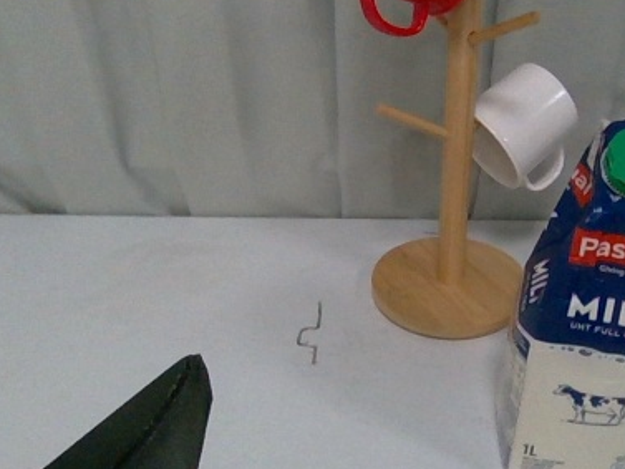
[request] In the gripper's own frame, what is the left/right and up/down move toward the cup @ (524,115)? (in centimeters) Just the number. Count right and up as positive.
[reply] 7.4, -9.8
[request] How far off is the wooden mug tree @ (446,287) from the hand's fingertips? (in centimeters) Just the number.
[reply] 42.7
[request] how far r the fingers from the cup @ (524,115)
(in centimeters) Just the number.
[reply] 38.6
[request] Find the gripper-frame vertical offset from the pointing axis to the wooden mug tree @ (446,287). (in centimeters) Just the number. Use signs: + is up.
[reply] -23.8
